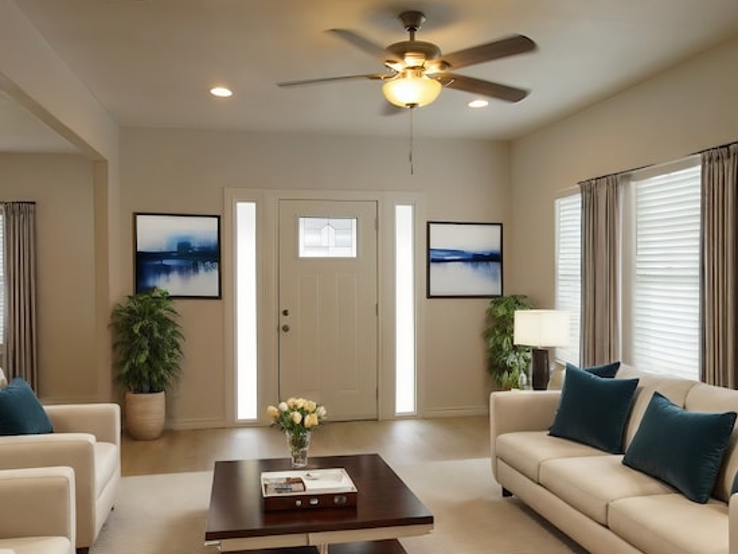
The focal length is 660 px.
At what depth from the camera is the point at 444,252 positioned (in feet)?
21.5

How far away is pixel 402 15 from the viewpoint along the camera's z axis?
3388mm

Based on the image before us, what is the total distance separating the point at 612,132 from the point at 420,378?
291 centimetres

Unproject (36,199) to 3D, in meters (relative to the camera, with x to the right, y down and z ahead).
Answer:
(-3.48, -0.81, 6.94)

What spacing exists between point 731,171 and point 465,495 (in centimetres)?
246

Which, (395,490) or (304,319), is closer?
(395,490)

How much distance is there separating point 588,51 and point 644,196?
1201 millimetres

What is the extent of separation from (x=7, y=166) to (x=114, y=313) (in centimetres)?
252

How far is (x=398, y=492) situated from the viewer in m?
3.12

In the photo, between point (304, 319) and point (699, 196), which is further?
point (304, 319)

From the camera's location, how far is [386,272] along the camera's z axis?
6431mm

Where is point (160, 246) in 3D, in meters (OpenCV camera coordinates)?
(-1.89, -0.27, 6.01)

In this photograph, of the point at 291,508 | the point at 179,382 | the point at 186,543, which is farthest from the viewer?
the point at 179,382

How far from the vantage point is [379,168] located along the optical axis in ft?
21.1

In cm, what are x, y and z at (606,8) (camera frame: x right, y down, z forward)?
(120, -135, 335)

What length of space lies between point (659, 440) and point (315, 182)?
410cm

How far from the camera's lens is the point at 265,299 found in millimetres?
6175

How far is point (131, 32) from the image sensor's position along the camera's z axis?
3643 millimetres

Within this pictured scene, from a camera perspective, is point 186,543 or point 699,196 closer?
point 186,543

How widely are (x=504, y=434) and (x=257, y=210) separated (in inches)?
128

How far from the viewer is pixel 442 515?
380 centimetres

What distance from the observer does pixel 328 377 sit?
20.8ft

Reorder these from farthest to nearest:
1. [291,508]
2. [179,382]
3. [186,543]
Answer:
[179,382] → [186,543] → [291,508]
